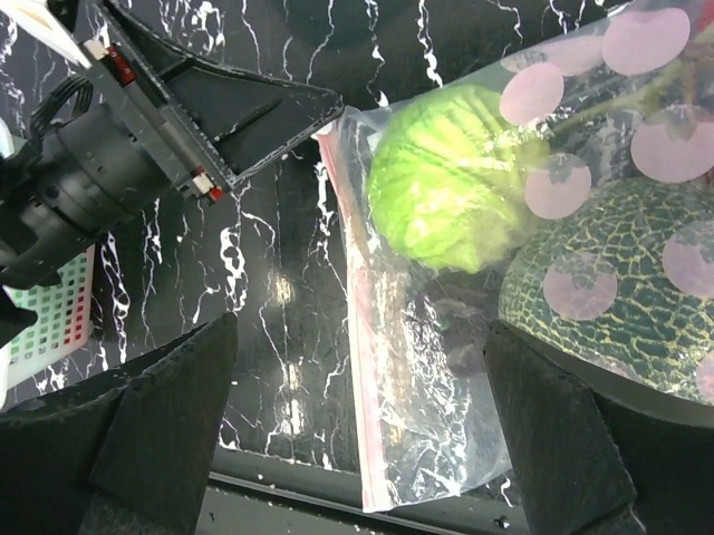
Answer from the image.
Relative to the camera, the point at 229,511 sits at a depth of 40.9 cm.
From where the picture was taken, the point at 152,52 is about 20.9 cm away.
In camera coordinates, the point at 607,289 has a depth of 15.6 cm.
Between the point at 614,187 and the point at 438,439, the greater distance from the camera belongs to the point at 438,439.
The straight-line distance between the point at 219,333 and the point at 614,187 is 14.2 cm.
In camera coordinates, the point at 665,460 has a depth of 6.1 cm.
